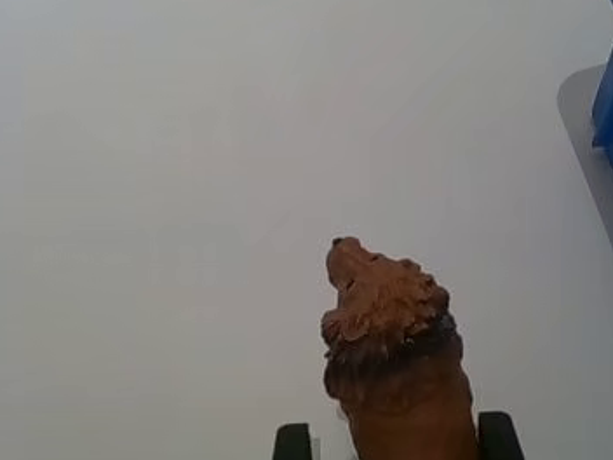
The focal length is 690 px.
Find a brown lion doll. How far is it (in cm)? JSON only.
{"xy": [396, 377], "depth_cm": 15.0}
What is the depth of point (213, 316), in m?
0.223
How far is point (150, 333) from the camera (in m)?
0.222
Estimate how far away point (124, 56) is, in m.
0.270
